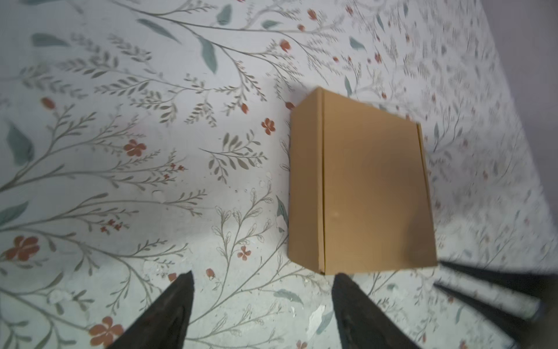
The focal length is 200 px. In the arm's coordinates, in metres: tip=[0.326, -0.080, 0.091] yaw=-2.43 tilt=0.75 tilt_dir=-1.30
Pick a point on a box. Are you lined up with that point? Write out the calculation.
Box: pixel (361, 227)
Where the gripper would land if it went straight down: (229, 251)
Offset right in the image: about 0.106 m
Offset up in the image: about 0.019 m
Image right, in the arm's axes = (cos(yaw), sin(yaw)) = (cos(-2.43), sin(-2.43)) = (-0.757, -0.653)
Image up, in the arm's axes = (-sin(yaw), cos(yaw)) = (0.653, -0.757)
Move = offset right * image right + offset up * image up = 0.106 * (-0.757, -0.653) + 0.019 * (0.653, -0.757) = (-0.068, -0.084) m
New position = tip + move = (0.326, -0.080) + (-0.068, -0.084) = (0.258, -0.164) m
Length of the move = sqrt((-0.068)^2 + (-0.084)^2) = 0.108 m
Lined up (within 0.02 m)? 0.108 >= 0.02, so no
